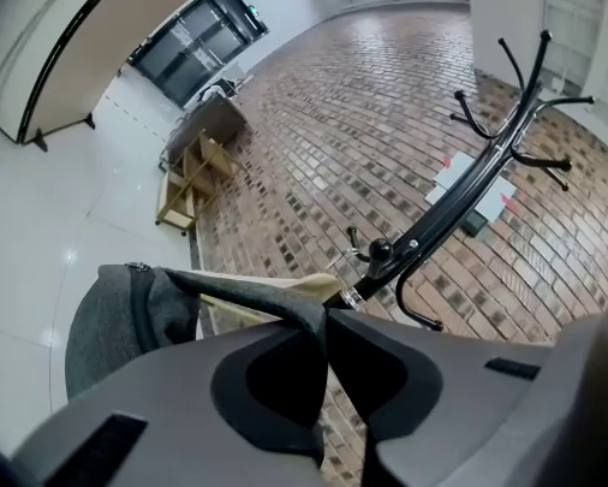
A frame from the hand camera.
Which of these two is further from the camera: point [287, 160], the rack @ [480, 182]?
point [287, 160]
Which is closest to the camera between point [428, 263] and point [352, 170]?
point [428, 263]
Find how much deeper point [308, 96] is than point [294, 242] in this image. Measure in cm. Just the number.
46.9
